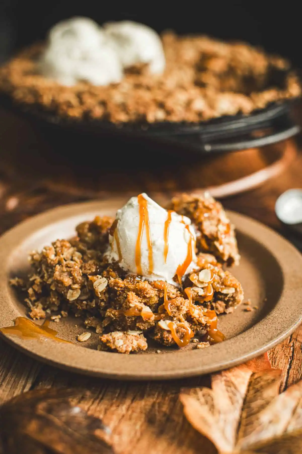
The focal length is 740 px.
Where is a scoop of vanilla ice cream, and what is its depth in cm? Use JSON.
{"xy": [156, 238], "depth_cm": 44.4}
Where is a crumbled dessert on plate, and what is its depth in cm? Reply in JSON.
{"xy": [141, 273], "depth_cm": 44.5}
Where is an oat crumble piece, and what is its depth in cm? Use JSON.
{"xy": [209, 226], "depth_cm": 47.9}
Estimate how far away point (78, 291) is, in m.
0.443
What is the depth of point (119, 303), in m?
0.434
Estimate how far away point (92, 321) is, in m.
0.437
